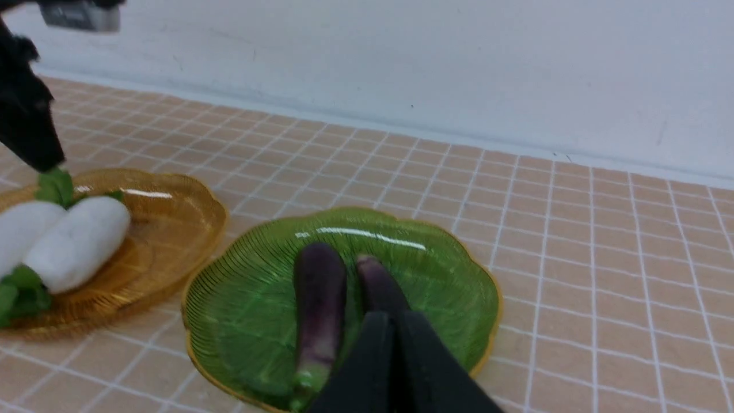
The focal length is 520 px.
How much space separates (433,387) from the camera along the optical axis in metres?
0.08

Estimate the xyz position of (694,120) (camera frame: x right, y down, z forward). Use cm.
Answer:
(41.6, -10.9, 66.0)

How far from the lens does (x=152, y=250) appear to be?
0.52 meters

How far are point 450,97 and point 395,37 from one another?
0.11 meters

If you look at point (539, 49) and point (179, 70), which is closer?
point (539, 49)

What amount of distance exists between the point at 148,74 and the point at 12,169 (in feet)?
1.00

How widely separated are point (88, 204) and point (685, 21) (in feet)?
2.22

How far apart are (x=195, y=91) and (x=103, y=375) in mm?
598

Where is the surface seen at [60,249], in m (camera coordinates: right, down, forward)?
(-0.260, 0.037, 0.451)

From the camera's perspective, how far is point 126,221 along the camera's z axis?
20.47 inches

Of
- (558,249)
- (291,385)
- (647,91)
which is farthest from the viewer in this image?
(647,91)

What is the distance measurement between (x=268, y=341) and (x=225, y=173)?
308 millimetres

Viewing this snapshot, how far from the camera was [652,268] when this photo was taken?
0.52m

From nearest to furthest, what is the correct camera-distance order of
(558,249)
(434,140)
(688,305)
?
1. (688,305)
2. (558,249)
3. (434,140)

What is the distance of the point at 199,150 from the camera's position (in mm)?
722

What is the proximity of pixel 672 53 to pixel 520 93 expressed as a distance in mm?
182

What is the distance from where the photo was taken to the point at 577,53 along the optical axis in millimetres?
662

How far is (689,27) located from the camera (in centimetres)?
60.5

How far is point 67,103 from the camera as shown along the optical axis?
2.842ft

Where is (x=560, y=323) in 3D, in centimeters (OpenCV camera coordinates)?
(16.7, 10.1, 44.6)

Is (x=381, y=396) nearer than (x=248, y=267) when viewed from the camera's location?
Yes

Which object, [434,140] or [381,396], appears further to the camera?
[434,140]

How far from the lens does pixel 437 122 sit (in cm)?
77.5
